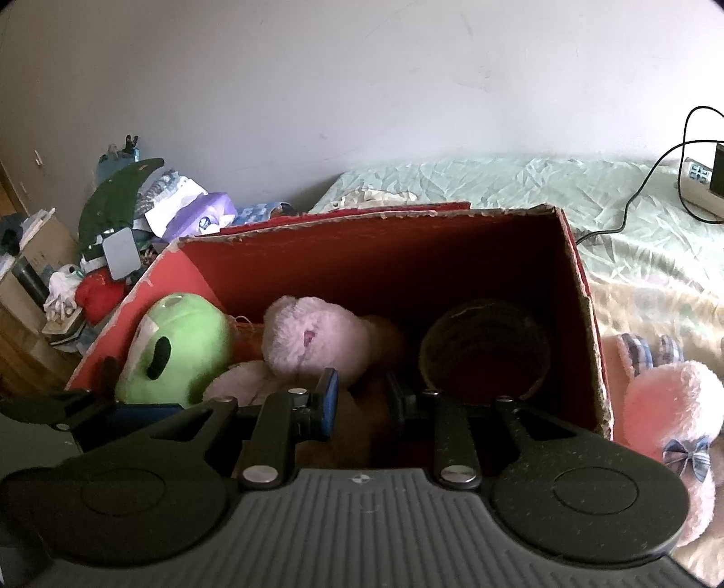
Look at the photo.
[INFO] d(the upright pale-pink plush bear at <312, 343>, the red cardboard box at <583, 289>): 0.13 m
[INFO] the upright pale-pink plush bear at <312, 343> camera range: 0.17 m
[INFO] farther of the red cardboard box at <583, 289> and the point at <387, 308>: The point at <387, 308>
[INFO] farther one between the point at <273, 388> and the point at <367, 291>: The point at <367, 291>
